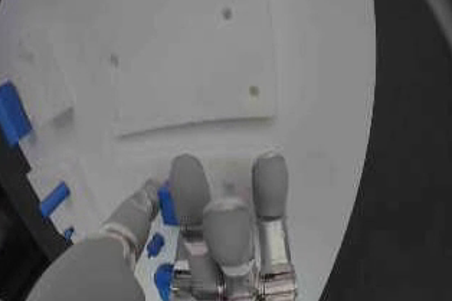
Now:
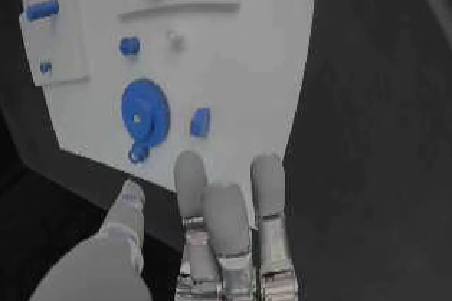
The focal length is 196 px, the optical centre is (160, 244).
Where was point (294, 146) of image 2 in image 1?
out of view
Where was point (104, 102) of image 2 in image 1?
[135, 267]
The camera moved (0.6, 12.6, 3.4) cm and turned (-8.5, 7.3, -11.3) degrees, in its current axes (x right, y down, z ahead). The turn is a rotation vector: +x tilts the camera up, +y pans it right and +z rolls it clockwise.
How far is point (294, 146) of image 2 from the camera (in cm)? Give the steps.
In image 1: out of view, so can't triangulate
Estimated depth ≈ 13.9 cm
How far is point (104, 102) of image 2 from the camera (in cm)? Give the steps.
In image 1: (135, 267)
Lens distortion: too large to triangulate
Estimated depth ≈ 22.8 cm
